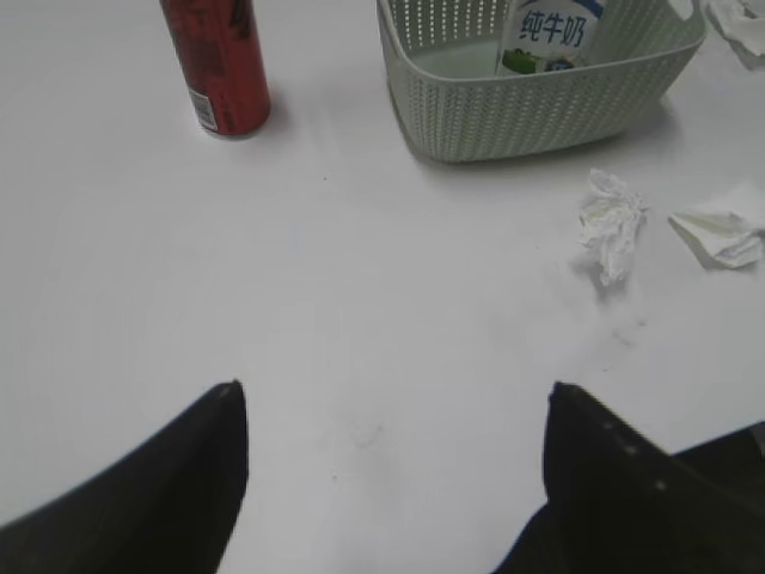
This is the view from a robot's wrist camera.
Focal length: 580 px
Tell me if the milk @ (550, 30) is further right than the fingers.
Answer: yes
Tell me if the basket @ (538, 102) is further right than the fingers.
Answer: yes
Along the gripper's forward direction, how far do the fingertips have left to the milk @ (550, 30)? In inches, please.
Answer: 14.6 in
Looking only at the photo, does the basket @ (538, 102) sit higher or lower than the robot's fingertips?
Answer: higher
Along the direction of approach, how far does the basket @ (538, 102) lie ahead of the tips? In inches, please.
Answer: 11.6 in
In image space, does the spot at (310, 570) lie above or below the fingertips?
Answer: below
